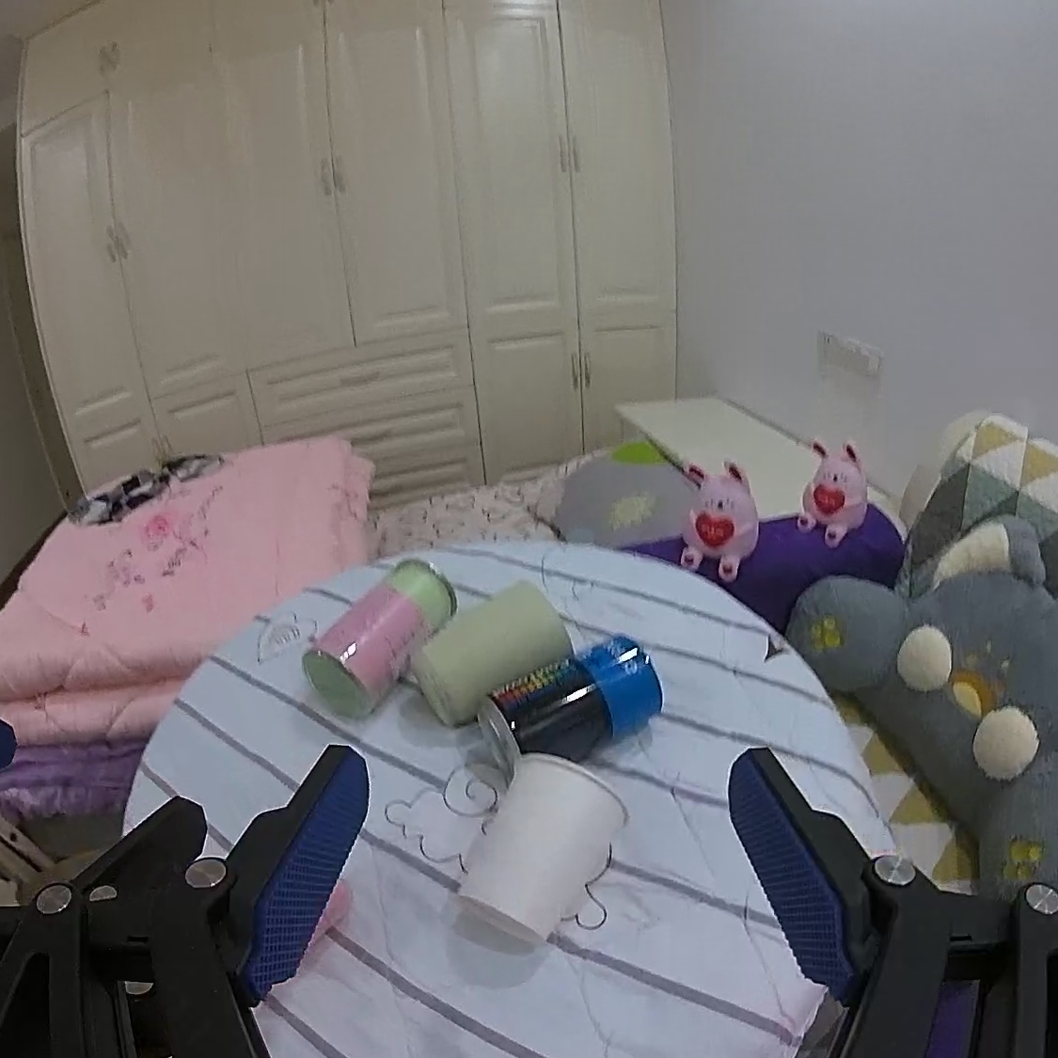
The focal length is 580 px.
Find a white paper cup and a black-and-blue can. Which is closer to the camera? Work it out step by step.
White paper cup: at (553, 829), depth ≈ 28.0 cm
Black-and-blue can: at (568, 706), depth ≈ 35.6 cm
Depths: 28.0 < 35.6
Closer: white paper cup
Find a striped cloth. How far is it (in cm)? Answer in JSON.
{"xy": [433, 1050], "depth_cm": 22.6}
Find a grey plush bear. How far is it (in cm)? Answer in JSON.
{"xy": [997, 681], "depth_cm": 58.1}
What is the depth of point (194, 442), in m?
1.742
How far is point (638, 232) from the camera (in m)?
1.759
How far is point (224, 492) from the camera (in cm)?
121.0
